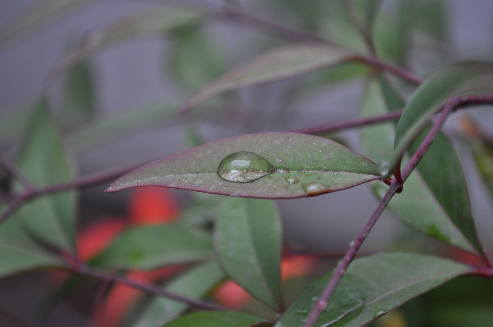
**For my lab report, what is the width of the red stem at pixel 149,288?**
0.1 centimetres

**Give the true size of the narrow pointed leaf at pixel 278,152 along its longest axis.
Options: 3.4 centimetres | 8.1 centimetres | 2.2 centimetres | 5.3 centimetres**
3.4 centimetres

**Say the depth of the water droplet at pixel 244,167.
Options: 12.8 centimetres | 6.5 centimetres**
6.5 centimetres

